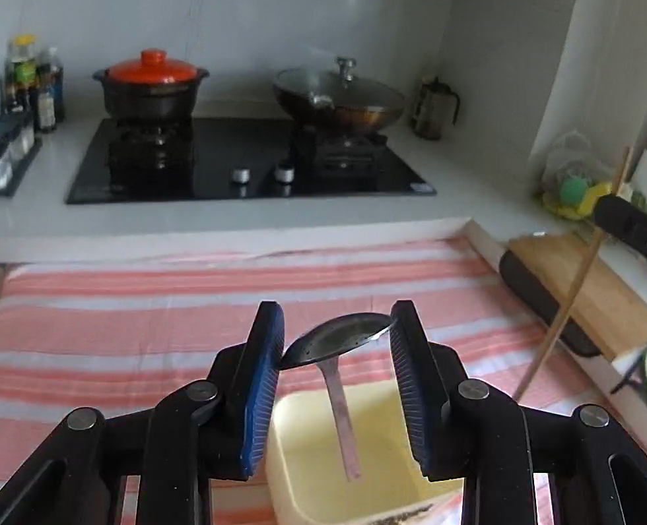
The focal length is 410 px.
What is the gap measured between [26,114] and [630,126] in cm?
139.4

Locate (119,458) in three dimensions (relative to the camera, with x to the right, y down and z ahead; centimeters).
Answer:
(-4.1, 4.1, 6.9)

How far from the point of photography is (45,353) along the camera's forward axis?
435mm

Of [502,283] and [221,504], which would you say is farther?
[502,283]

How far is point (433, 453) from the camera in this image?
0.219ft

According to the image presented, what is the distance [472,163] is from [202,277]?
2.674 feet

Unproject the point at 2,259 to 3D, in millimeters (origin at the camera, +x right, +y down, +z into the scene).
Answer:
(-527, 15, 520)

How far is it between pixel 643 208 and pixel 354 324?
39.99 inches

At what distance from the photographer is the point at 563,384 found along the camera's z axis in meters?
0.540

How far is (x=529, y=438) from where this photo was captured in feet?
0.224

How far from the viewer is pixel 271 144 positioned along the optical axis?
0.920 meters

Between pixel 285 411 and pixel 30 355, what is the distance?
1.172 ft

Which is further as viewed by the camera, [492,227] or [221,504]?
[492,227]

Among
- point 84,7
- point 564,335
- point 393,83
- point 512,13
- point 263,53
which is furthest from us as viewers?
point 393,83

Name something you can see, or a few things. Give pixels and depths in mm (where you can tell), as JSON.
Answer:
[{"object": "metal spoon", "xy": [335, 339], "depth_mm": 110}, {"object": "black gas hob", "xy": [245, 169], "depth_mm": 731}, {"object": "chopstick", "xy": [576, 281]}, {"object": "red-lidded pot", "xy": [153, 84], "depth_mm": 657}, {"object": "pink striped cloth", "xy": [127, 334], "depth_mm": 498}, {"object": "lidded wok", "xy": [338, 97], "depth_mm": 777}]

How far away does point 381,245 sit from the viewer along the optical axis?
0.765 metres

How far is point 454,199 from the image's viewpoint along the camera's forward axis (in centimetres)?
86.0

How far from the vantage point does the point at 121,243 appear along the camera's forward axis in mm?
579
